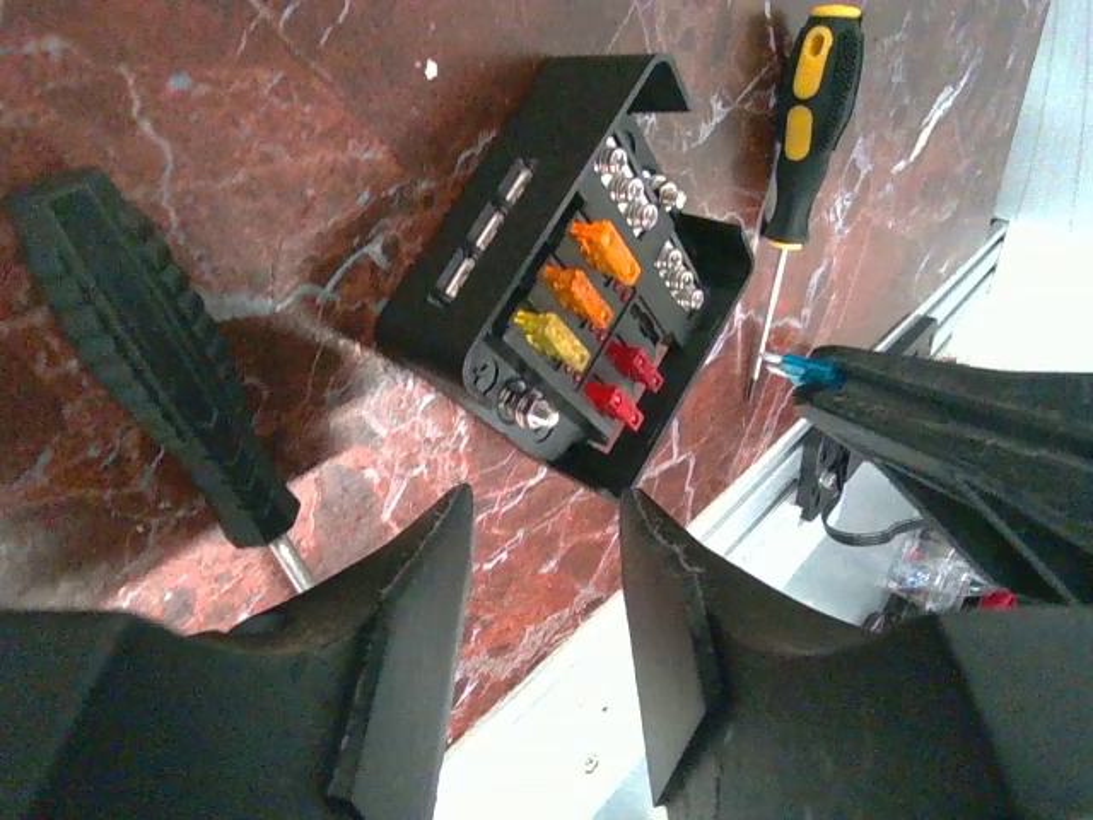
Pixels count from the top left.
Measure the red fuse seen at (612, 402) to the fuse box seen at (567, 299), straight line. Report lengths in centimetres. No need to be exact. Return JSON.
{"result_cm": 3}
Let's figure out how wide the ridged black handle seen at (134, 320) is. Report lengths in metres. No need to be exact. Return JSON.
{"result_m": 0.02}
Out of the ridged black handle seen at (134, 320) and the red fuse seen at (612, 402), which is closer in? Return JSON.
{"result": "ridged black handle"}
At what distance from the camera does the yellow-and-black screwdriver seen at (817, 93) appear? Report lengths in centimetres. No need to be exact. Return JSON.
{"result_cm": 23}
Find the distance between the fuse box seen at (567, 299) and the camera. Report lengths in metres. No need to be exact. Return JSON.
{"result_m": 0.16}
